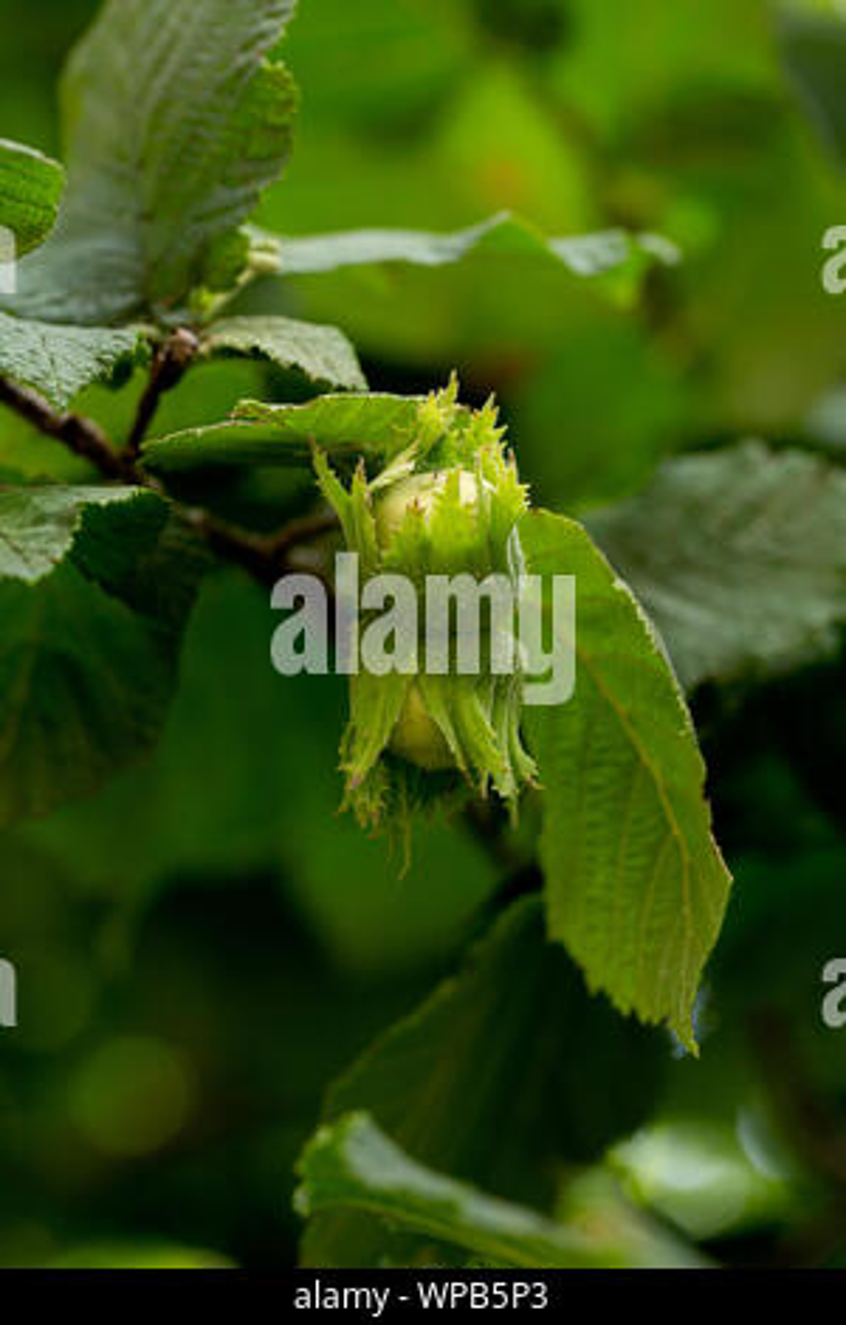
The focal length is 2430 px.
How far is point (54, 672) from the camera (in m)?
0.384
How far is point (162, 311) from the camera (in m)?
0.367
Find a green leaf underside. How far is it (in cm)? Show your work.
Location: (624, 802)
Opposite edges: (579, 525), (686, 1044)
Apparent span = sqrt((686 - 579)**2 + (1044 - 525)**2) = 530 px
Physical span ~ 7.5 cm
Distance = focal length * physical span / apparent span = 2430 * 7.5 / 530 = 34.4 cm
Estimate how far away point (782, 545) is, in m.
0.427
